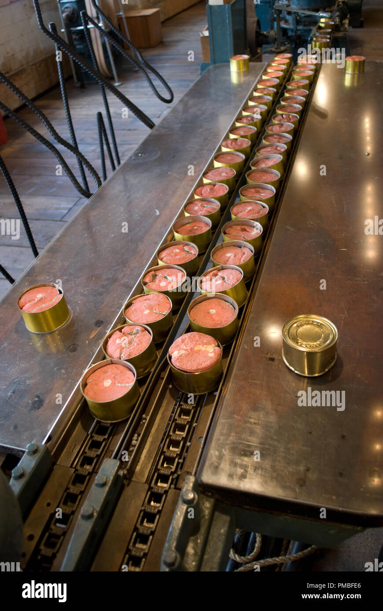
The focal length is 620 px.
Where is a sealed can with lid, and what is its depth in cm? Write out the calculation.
Location: (309, 344)
Edge pixels: (306, 314), (312, 376)
Span in pixels = sqrt((312 - 306)**2 + (376 - 314)**2) = 62 px
Real span ~ 9.3 cm
Distance from the camera = focal length * real span / span in pixels = 620 * 9.3 / 62 = 93.0 cm
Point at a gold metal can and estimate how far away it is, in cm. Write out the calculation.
Location: (114, 404)
Edge pixels: (106, 360), (117, 421)
Span in pixels = sqrt((117 - 106)**2 + (421 - 360)**2) = 62 px
Real span ~ 9.3 cm
Distance from the camera = focal length * real span / span in pixels = 620 * 9.3 / 62 = 93.0 cm
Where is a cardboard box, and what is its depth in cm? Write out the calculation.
Location: (143, 27)
Edge pixels: (124, 12), (161, 41)
Span in pixels = sqrt((161 - 124)**2 + (41 - 12)**2) = 47 px
Real span ~ 37.9 cm
Distance from the camera = focal length * real span / span in pixels = 620 * 37.9 / 47 = 500.0 cm
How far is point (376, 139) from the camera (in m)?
1.61
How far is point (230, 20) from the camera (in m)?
2.40
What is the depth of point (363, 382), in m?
0.93
